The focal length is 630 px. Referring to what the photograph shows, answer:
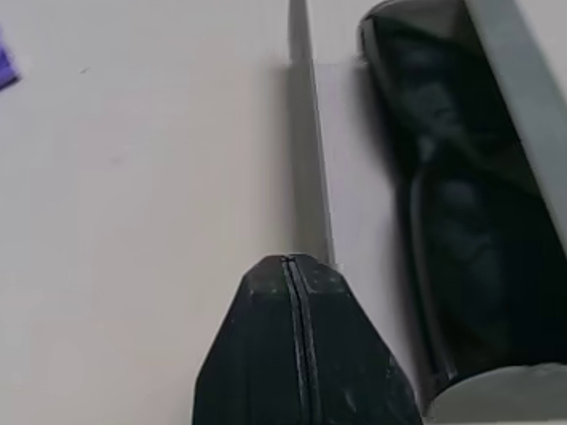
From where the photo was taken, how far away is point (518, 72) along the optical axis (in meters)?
0.195

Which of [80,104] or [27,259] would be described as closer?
[27,259]

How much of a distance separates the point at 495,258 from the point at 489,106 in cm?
5.7

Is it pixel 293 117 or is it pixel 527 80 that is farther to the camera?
pixel 293 117

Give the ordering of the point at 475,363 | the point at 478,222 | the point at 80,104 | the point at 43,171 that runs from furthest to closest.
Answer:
1. the point at 80,104
2. the point at 43,171
3. the point at 478,222
4. the point at 475,363

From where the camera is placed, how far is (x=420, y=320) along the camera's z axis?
0.150m

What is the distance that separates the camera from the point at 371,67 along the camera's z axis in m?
0.217

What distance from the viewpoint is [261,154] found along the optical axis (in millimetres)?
223

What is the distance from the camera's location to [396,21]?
224mm

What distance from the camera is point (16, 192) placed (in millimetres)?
225

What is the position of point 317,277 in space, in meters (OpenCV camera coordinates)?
(0.006, 0.011, 0.109)

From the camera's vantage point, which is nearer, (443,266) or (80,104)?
(443,266)

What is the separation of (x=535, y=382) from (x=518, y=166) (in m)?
0.061

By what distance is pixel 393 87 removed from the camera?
202 mm

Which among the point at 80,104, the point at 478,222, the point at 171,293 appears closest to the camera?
the point at 478,222

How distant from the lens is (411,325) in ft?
0.554

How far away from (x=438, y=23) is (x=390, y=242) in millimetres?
82

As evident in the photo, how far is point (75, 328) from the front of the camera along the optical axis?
7.12 inches

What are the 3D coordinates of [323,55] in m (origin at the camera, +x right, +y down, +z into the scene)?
(0.016, -0.064, 0.259)

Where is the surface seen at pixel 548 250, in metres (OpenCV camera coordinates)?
(0.063, 0.009, 0.153)

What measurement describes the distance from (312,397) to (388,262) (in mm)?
104

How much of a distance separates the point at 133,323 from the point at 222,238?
0.039 m

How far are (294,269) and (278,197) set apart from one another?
97 millimetres
